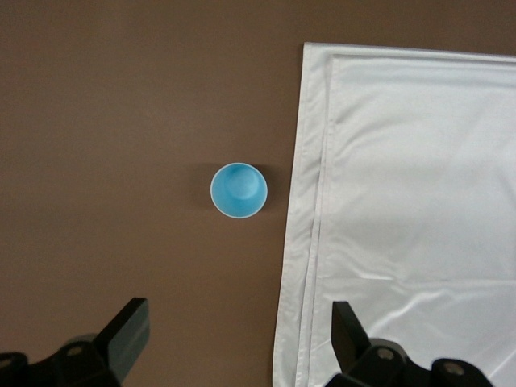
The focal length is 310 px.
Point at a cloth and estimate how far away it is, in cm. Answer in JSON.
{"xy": [401, 218], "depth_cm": 50.9}
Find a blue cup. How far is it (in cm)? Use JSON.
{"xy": [239, 185], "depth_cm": 50.3}
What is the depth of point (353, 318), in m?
0.131
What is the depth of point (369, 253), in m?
0.519
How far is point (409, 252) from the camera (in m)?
0.518
